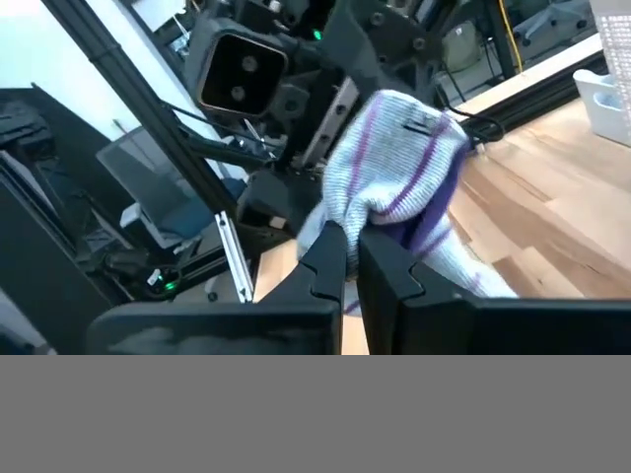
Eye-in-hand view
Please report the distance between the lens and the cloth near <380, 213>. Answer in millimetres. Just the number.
97
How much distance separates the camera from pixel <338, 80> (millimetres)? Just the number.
180
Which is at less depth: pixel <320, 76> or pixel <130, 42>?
pixel <320, 76>
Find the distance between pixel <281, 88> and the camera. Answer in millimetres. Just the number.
184
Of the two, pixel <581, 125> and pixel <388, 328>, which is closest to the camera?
pixel <388, 328>
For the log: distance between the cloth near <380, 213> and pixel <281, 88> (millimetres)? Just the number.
115
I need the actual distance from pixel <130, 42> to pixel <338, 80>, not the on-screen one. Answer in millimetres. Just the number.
3459
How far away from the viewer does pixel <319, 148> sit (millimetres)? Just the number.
194
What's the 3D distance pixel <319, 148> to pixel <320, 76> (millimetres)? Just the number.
42
